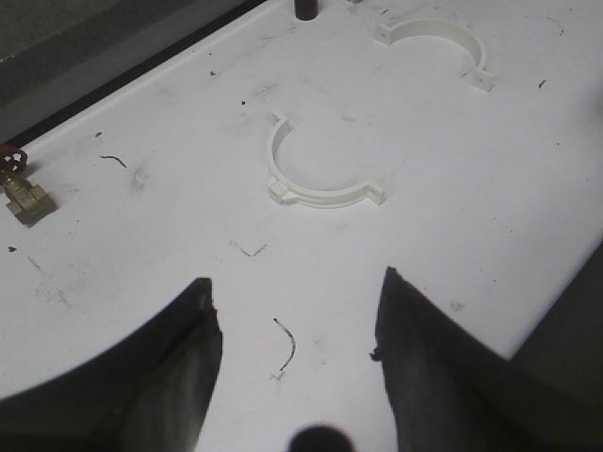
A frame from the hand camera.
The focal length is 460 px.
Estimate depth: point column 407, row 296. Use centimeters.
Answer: 10.7
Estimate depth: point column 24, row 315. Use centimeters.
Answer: 39.5
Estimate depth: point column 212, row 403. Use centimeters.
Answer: 34.8
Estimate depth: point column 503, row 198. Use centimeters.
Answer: 43.4
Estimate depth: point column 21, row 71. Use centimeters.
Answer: 45.2
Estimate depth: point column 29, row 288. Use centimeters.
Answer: 40.8
